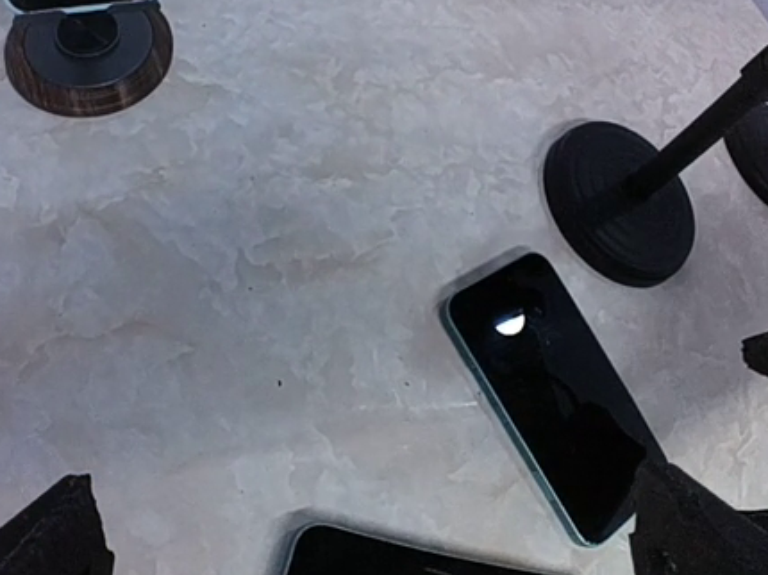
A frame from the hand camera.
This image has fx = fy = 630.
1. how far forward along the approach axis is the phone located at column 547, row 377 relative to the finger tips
Looks like 162 millimeters.
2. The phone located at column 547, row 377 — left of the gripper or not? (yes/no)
no
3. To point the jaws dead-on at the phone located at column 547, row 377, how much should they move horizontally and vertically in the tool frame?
Go 91 millimeters right and 120 millimeters down.
